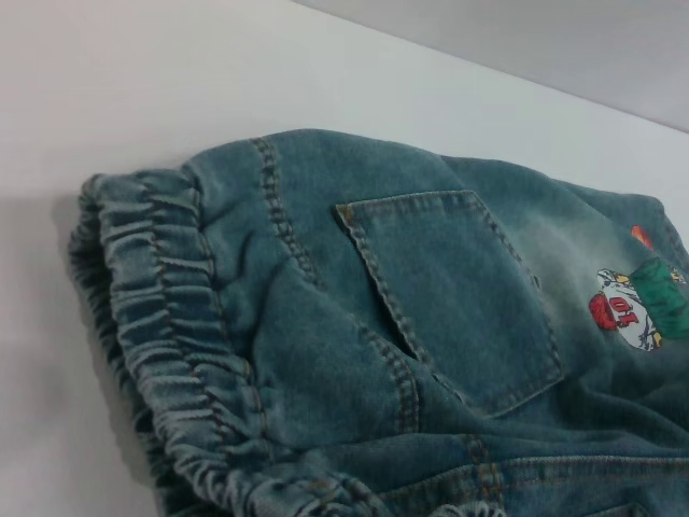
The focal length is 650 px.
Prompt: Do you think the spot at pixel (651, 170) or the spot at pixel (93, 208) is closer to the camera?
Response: The spot at pixel (93, 208) is nearer.

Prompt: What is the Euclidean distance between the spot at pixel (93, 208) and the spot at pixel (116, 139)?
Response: Around 6.5cm, point to point.

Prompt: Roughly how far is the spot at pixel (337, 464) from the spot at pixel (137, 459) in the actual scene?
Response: Estimated: 6.5cm.

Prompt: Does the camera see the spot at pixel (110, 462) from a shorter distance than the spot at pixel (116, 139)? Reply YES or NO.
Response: YES

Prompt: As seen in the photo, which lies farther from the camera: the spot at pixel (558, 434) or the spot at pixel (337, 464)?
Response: The spot at pixel (558, 434) is farther.

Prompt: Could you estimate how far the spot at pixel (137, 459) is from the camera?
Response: It's roughly 21.0cm from the lens.

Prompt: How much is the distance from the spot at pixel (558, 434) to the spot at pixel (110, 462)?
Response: Straight line: 18.2cm.

